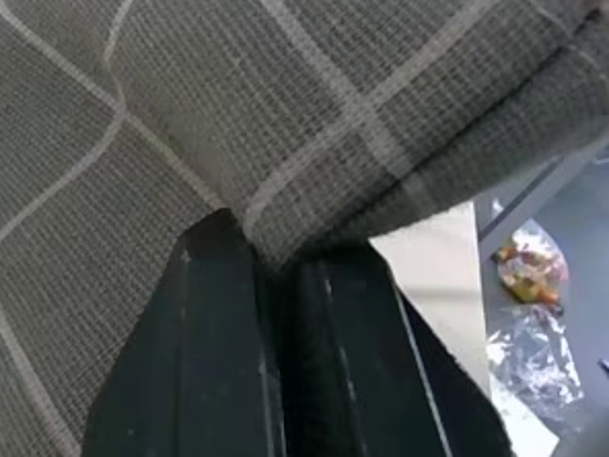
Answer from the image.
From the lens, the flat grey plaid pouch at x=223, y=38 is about 0.096 meters away.
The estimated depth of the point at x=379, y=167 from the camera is 0.079 meters.
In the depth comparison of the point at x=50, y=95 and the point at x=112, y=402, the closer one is the point at x=112, y=402.
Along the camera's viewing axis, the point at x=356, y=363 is 0.068 meters out.
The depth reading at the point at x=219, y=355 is 0.067 meters.
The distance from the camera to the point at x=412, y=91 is 0.080 meters.
